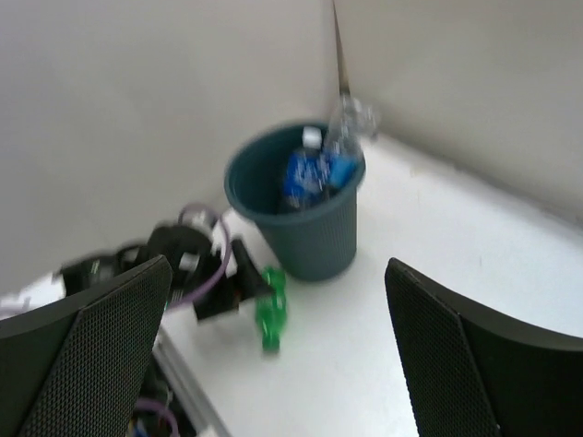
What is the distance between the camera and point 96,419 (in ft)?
0.308

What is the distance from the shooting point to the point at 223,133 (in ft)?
2.709

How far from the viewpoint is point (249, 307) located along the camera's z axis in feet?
2.367

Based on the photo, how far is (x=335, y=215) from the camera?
528 millimetres

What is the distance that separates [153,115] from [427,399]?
0.717m

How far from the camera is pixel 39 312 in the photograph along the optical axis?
0.284 ft

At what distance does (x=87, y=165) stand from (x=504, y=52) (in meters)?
0.756

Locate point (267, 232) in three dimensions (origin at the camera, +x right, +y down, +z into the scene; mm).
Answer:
(-38, 23, 569)

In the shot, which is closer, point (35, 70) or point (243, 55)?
point (35, 70)

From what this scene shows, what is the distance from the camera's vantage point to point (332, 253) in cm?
62.9

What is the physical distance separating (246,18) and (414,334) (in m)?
0.747

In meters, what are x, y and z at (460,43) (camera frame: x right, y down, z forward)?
(0.301, -0.310, 0.639)

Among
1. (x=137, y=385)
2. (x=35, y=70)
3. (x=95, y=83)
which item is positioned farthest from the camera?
(x=95, y=83)

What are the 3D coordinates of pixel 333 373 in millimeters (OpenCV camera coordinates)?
(71, 264, 607)

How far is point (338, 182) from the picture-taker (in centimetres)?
54.4

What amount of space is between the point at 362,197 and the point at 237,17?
1.482 ft

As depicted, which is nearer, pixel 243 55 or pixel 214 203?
pixel 243 55

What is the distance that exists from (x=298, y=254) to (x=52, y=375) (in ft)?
1.761

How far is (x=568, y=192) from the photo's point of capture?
25.90 inches

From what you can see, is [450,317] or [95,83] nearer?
[450,317]

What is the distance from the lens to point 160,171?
0.776 m

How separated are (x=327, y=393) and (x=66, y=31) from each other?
2.289ft

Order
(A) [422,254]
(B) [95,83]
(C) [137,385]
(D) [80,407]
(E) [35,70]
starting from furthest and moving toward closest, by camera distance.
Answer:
(A) [422,254] → (B) [95,83] → (E) [35,70] → (C) [137,385] → (D) [80,407]
